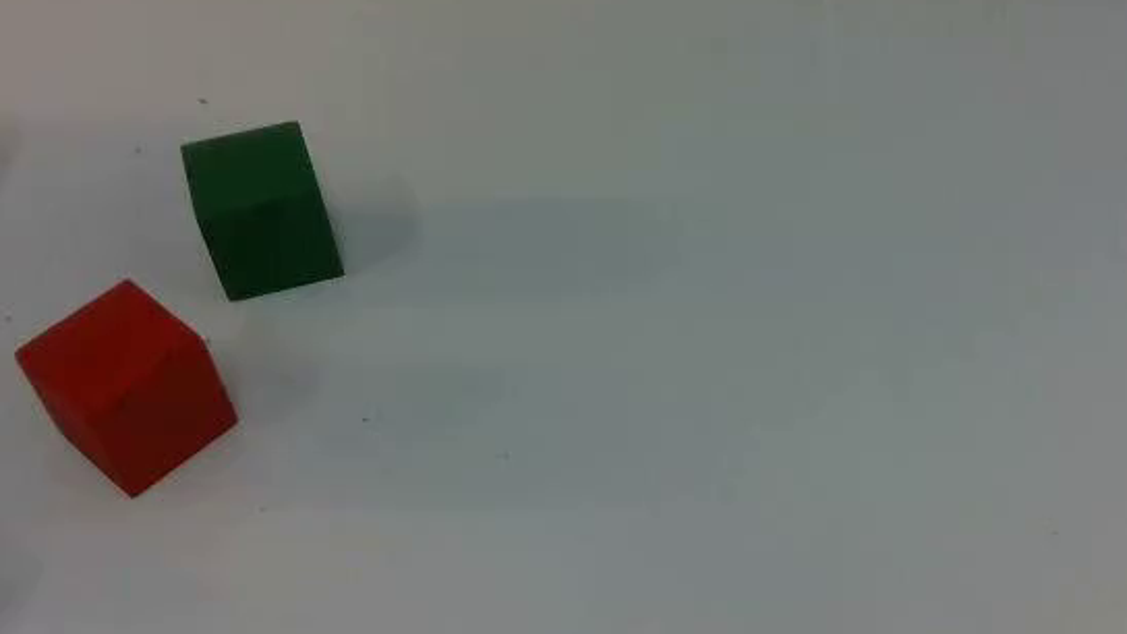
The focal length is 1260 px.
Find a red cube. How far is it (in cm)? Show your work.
Location: (125, 378)
Endpoints: (80, 310), (182, 461)
Apparent size = sqrt((182 - 80)^2 + (461 - 310)^2) = 182 px
Physical size: about 6.6 cm
Distance from the camera = focal length * physical size / apparent size = 1260 * 6.6 / 182 = 45.7 cm
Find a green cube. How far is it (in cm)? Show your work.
Location: (257, 204)
Endpoints: (238, 133), (282, 289)
Apparent size = sqrt((282 - 238)^2 + (289 - 133)^2) = 162 px
Physical size: about 6.6 cm
Distance from the camera = focal length * physical size / apparent size = 1260 * 6.6 / 162 = 51.3 cm
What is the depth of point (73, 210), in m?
0.582
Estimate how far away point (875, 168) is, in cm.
59.5
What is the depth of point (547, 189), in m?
0.588
